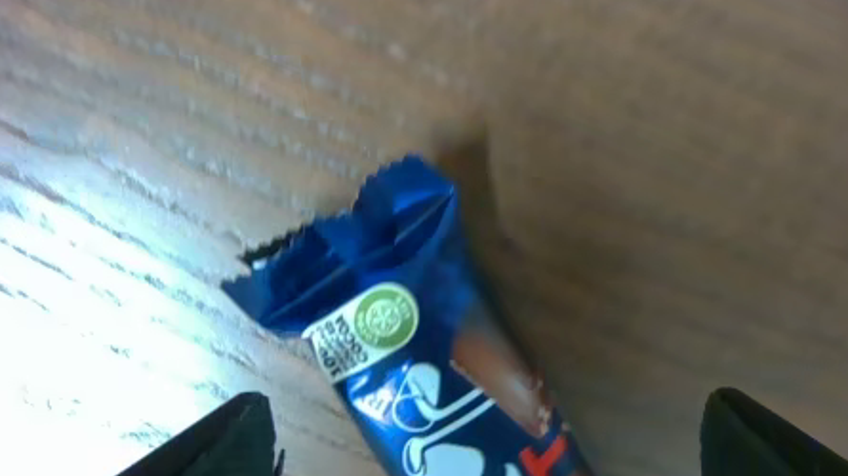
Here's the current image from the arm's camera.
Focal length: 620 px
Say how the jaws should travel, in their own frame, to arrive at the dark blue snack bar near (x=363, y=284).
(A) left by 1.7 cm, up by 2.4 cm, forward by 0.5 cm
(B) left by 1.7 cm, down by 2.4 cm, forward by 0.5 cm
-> (A) left by 1.7 cm, up by 2.4 cm, forward by 0.5 cm
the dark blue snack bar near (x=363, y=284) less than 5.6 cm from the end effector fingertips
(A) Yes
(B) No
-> (A) Yes
